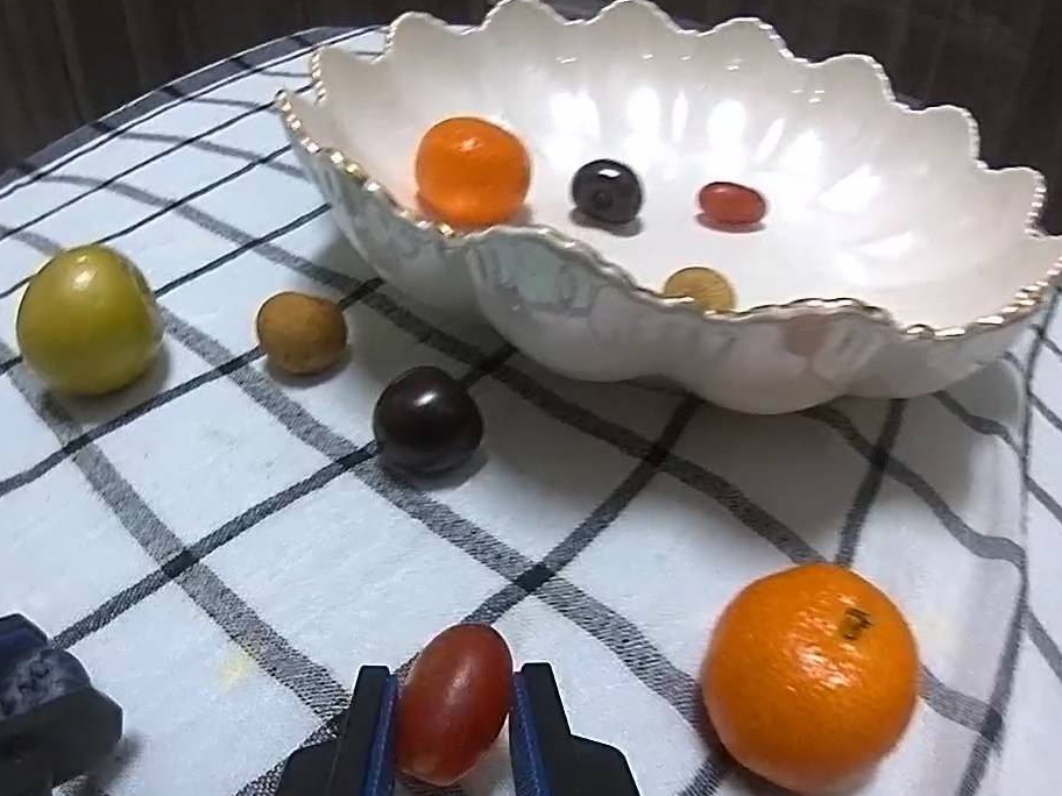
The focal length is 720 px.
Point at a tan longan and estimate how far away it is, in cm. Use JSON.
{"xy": [301, 332], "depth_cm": 20.1}
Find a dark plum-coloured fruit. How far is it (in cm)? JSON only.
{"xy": [429, 421], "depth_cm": 17.6}
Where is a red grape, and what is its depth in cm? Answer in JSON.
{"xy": [455, 701], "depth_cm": 11.4}
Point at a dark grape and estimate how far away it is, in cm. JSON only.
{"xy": [607, 189], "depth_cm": 24.4}
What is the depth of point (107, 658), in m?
0.152
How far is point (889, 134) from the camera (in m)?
0.252
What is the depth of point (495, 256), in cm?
14.5
